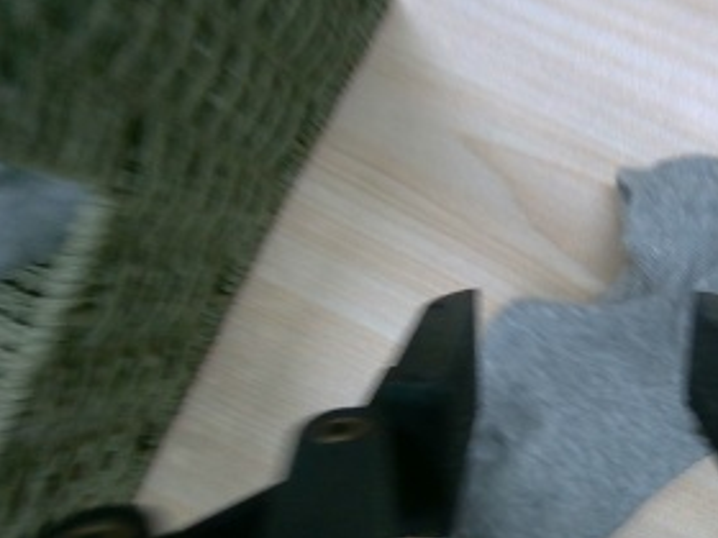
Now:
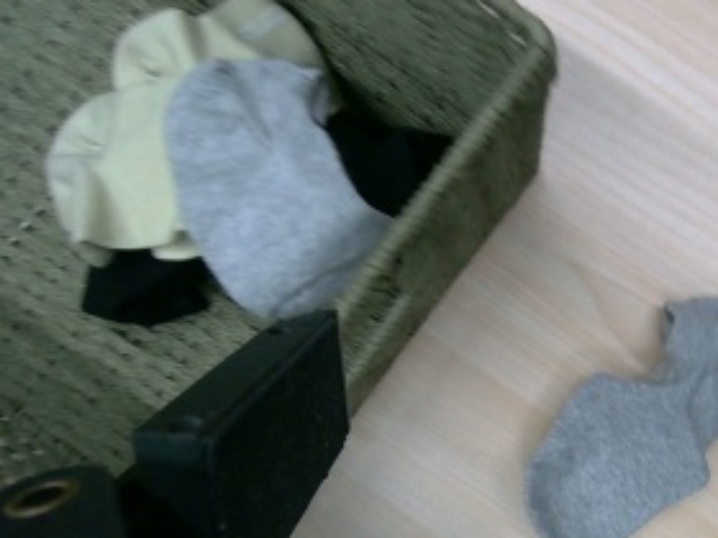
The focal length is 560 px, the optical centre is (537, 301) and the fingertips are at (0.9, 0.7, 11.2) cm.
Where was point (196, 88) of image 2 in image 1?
out of view
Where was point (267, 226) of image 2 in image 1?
out of view
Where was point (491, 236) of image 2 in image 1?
[335, 115]
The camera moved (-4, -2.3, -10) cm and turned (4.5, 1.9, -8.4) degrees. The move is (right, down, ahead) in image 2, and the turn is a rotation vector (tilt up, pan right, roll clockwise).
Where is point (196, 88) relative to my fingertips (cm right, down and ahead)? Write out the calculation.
Match in image 1: out of view, so can't triangulate
Estimated depth: about 23.2 cm
Right of the camera: about -14.3 cm
Down from the camera: about -9.0 cm
From the fingertips = (right, down, depth) - fingertips = (-14.3, -9.0, 23.2) - (0.9, 0.7, 11.2) = (-15.2, -9.7, 12.0) cm
Between the fingers? no
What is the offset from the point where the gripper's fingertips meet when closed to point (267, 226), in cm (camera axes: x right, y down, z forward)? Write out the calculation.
Match in image 1: out of view, so can't triangulate
Estimated depth: about 21.9 cm
Right of the camera = (x - centre x) * depth / focal length = (267 - 537) * 21.9 / 560 = -10.6 cm
Down from the camera = (y - centre y) * depth / focal length = (226 - 301) * 21.9 / 560 = -2.9 cm
From the fingertips = (right, down, depth) - fingertips = (-10.6, -2.9, 21.9) - (0.9, 0.7, 11.2) = (-11.5, -3.6, 10.7) cm
Between the fingers? no
